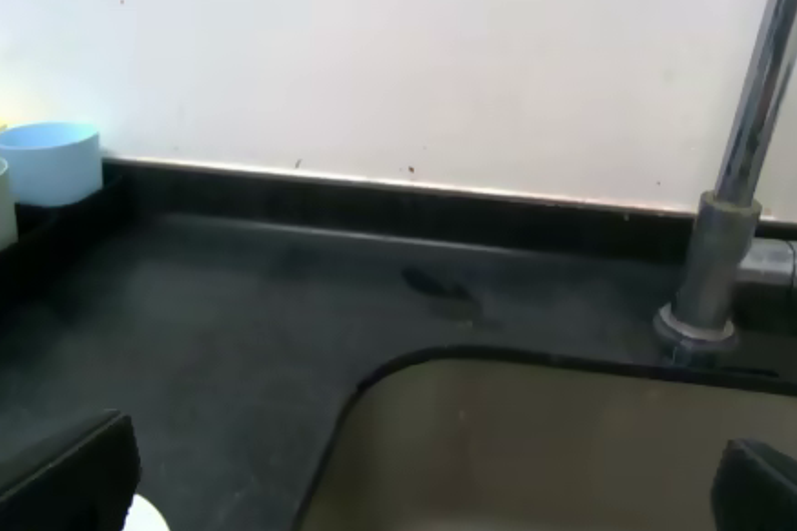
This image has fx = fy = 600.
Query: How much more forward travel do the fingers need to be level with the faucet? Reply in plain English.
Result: Roughly 26.8 cm ahead of the tips.
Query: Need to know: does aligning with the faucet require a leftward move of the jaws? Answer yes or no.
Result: no
